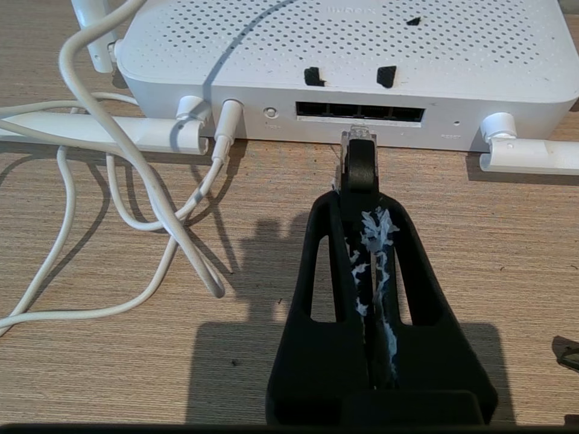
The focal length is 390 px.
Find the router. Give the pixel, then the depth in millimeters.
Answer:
(347, 42), 167 millimeters

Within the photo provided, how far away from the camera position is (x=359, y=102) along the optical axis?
0.522 feet

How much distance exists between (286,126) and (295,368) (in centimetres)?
12.7

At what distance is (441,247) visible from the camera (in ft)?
0.516

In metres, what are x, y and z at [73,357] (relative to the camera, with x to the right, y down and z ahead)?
(-0.079, 0.052, 0.150)

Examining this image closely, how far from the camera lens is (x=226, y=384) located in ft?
0.459

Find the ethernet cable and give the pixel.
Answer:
(360, 169)

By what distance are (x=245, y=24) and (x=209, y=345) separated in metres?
0.137

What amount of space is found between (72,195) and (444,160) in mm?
158

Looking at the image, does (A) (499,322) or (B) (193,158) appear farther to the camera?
(B) (193,158)

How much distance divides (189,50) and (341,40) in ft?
0.213

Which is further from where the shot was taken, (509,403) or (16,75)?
(16,75)

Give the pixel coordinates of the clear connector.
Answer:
(356, 134)

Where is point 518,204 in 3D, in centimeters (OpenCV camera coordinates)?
(10.1, -0.6, 16.4)

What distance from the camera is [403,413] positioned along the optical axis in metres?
0.058

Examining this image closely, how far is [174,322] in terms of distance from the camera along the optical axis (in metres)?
0.152

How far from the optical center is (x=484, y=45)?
6.40 inches

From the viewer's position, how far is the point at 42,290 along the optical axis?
0.163 metres

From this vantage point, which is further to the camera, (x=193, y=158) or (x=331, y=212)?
(x=193, y=158)

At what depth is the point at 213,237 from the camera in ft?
0.552
